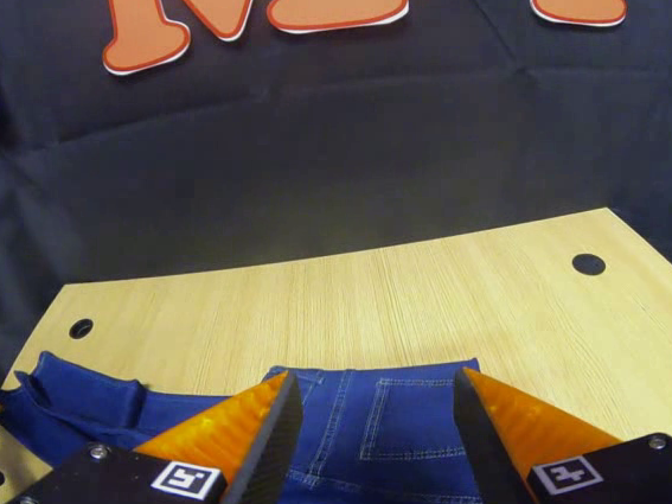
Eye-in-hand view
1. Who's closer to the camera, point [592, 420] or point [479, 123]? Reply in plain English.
From the camera's viewpoint, the closer of point [592, 420] and point [479, 123] is point [592, 420].
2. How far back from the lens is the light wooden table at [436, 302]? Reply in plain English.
The scene depth at the light wooden table at [436, 302] is 517 millimetres.
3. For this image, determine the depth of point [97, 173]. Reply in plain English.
The estimated depth of point [97, 173] from the camera is 492 millimetres.
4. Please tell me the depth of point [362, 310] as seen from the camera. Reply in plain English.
The camera sees point [362, 310] at a depth of 538 millimetres.
